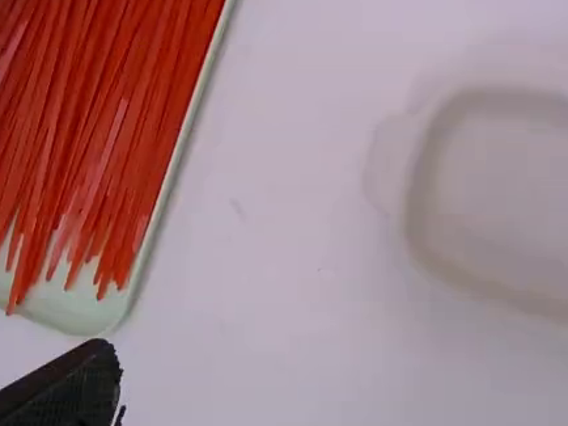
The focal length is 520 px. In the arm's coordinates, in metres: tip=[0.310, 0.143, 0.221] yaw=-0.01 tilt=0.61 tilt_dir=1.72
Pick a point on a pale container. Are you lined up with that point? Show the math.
Pale container: at (556, 205)
Where the gripper would land if it went straight down: (409, 282)
Error right in the picture ≈ 0.100 m
Error up in the picture ≈ 0.050 m
Picture right, in the arm's axes = (cos(yaw), sin(yaw)) = (cos(-0.01), sin(-0.01)) = (1.000, -0.010)
Picture up, in the arm's axes = (-sin(yaw), cos(yaw)) = (0.010, 1.000)
Move = error right * picture right + error up * picture up = 0.100 * (1.000, -0.010) + 0.050 * (0.010, 1.000) = (0.101, 0.049) m
New position = tip + move = (0.310, 0.143) + (0.101, 0.049) = (0.411, 0.192) m
Distance to move = sqrt(0.101^2 + 0.049^2) = 0.112 m
Lined up (within 0.02 m)? 0.112 >= 0.02, so no
